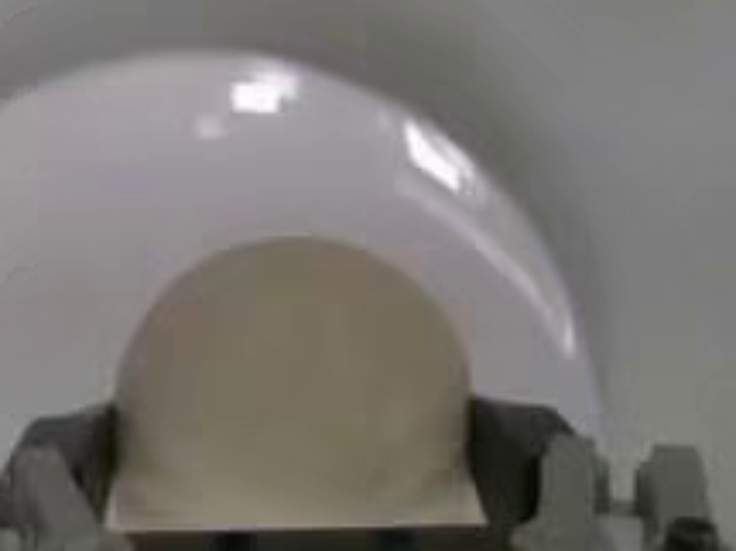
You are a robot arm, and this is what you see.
<question>Give me the range from the camera to the surface at [645, 35]. Roughly is fine.</question>
<answer>The surface at [645, 35] lies at roughly 48 centimeters from the camera.</answer>
<question>Depth of the surface at [528, 145] from the viewer? Roughly is fine.</question>
<answer>The range from the camera to the surface at [528, 145] is 47 centimeters.</answer>
<question>Distance from camera to the surface at [703, 234] minus distance to the surface at [124, 251]: what is it? Roughly is fine.</question>
<answer>The surface at [703, 234] is more remote from the camera than the surface at [124, 251] by 7 centimeters.</answer>
<question>From where the camera is, is the surface at [22, 292] the more distant one compared to the surface at [682, 104]?</question>
<answer>no</answer>
<question>Estimate the distance from the camera to the surface at [474, 319]. Roughly is fine.</question>
<answer>In this image, the depth of the surface at [474, 319] is roughly 46 centimeters.</answer>
<question>Distance between the surface at [528, 145] and the surface at [682, 104] please
Roughly is fine.</question>
<answer>From the surface at [528, 145] to the surface at [682, 104] it is 7 centimeters.</answer>
<question>how far apart the surface at [124, 251] and the surface at [22, 292]
Roughly is fine.</question>
<answer>Measured point to point, the surface at [124, 251] and the surface at [22, 292] are 4 centimeters apart.</answer>
